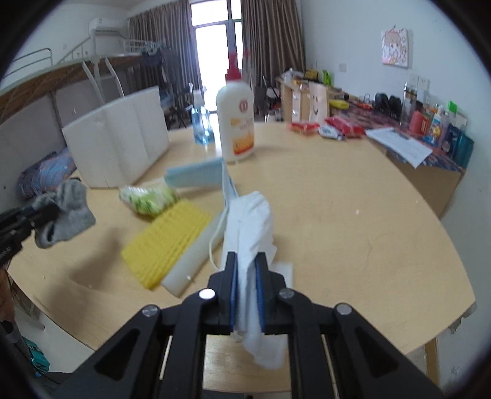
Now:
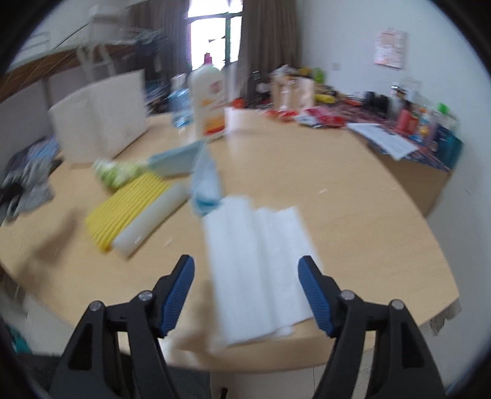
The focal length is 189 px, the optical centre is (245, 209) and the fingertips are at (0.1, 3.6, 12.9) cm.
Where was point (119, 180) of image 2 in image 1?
[156, 207]
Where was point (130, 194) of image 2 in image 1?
[171, 224]
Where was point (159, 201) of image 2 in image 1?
[204, 234]
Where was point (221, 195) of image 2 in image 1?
[268, 226]
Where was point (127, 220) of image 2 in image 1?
[175, 255]
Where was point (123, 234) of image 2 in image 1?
[174, 271]
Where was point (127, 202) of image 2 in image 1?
[171, 234]
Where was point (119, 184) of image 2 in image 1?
[156, 211]
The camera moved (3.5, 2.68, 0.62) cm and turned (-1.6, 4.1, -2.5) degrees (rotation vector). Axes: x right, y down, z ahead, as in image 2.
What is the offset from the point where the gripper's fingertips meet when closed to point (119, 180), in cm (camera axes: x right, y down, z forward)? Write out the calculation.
Match in image 1: (156, 207)
Lens distortion: too large to triangulate
Estimated depth ≈ 20.4 cm
Right of the camera ≈ -16.4 cm
Down from the camera ≈ -3.8 cm
Offset = (right, down, depth) − fingertips = (-16.4, -3.8, 20.4) − (0.1, 3.6, 12.9) = (-16.5, -7.4, 7.5) cm
Between the fingers? no
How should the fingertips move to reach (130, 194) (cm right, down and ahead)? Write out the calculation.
Match in image 1: (171, 224)
Lens distortion: too large to triangulate
Estimated depth ≈ 19.4 cm
Right of the camera ≈ -13.7 cm
Down from the camera ≈ -1.8 cm
Offset = (right, down, depth) − fingertips = (-13.7, -1.8, 19.4) − (0.1, 3.6, 12.9) = (-13.8, -5.4, 6.5) cm
Between the fingers? no
